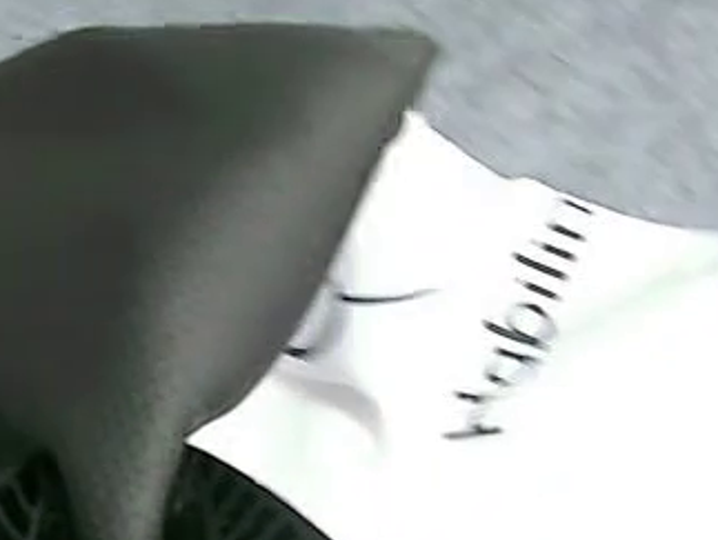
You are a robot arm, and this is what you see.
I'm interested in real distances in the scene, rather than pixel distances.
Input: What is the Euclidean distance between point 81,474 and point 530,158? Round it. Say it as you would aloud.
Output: Twenty-three centimetres
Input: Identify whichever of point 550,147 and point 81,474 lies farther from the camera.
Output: Point 550,147
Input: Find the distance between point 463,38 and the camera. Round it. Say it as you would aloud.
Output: Thirty-three centimetres
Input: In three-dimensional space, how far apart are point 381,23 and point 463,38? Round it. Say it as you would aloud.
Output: Three centimetres
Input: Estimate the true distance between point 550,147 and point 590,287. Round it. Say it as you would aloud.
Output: Five centimetres
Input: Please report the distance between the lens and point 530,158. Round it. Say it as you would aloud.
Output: Thirty-three centimetres
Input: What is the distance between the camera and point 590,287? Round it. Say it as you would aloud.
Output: Thirty-one centimetres
